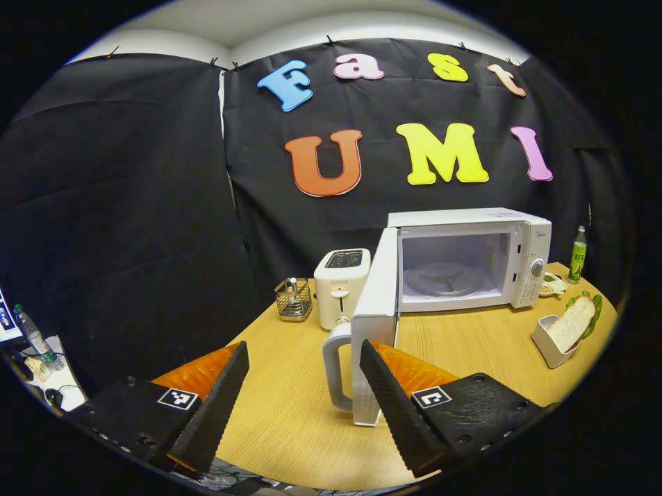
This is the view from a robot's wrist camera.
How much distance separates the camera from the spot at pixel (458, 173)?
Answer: Close to 0.721 m.
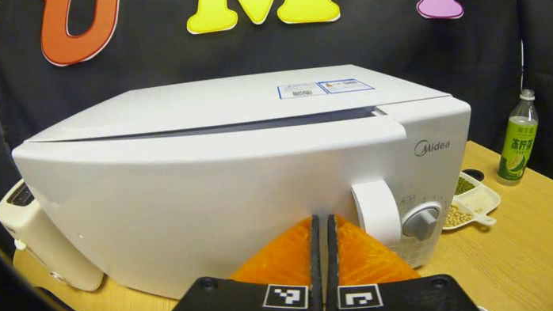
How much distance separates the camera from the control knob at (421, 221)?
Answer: Close to 0.186 m.
